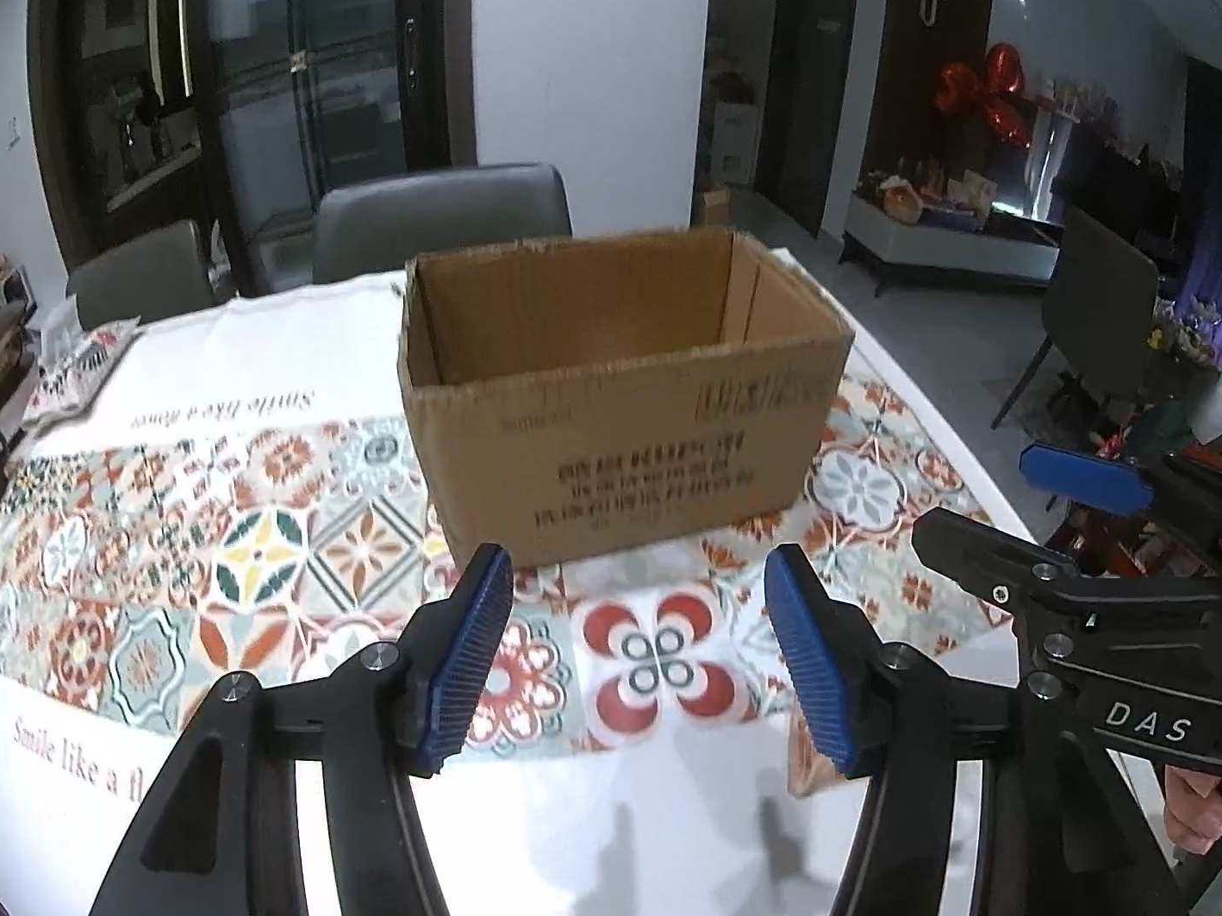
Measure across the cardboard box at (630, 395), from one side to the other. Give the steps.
Actual size ≈ 19.9 cm
Edge pixels: (610, 238), (650, 541)
Size in the image = √((650 − 610)² + (541 − 238)²) = 306 px
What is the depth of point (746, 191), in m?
3.286
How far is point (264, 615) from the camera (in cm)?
26.7
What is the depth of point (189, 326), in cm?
53.6
